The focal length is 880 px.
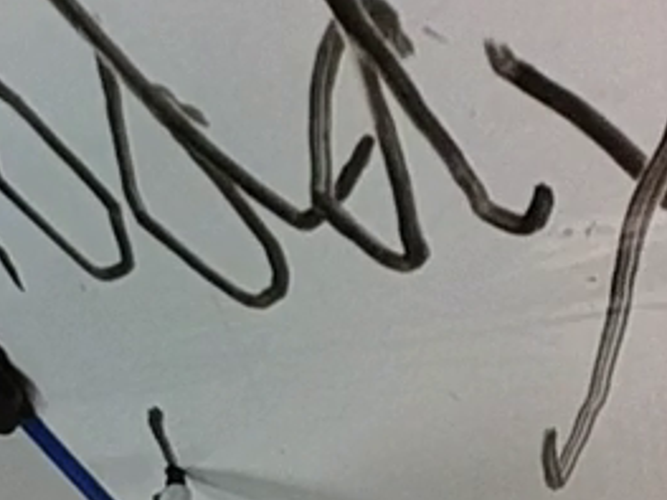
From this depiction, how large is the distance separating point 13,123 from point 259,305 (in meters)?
0.03

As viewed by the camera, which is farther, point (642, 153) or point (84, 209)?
point (84, 209)

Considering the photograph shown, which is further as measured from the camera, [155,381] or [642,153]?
[155,381]

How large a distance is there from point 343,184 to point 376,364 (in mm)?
25

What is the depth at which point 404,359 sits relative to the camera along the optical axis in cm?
9.6

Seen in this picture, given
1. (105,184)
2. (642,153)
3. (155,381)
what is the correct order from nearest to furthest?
1. (642,153)
2. (105,184)
3. (155,381)

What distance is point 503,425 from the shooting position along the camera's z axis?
0.10m

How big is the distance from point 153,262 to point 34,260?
0.064 feet

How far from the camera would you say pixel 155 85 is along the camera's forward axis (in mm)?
81

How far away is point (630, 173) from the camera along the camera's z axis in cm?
6.9

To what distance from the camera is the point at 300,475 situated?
122 millimetres

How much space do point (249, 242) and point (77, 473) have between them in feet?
0.27

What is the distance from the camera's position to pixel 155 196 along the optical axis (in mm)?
92

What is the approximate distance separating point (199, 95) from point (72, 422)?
0.08 m

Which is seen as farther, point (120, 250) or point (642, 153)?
point (120, 250)

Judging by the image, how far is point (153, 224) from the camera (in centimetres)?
9.5

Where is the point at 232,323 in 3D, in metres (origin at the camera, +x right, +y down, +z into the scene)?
(-0.012, 0.009, 0.103)

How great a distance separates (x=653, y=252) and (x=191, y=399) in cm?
6.9

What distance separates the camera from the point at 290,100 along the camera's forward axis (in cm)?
7.7

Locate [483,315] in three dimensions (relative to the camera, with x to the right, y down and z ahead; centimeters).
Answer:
(1.5, 0.6, 8.7)

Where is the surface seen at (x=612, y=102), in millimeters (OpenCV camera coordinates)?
(22, -11, 66)

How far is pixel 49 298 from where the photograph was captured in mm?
113

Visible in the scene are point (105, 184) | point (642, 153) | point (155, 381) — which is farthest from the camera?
point (155, 381)
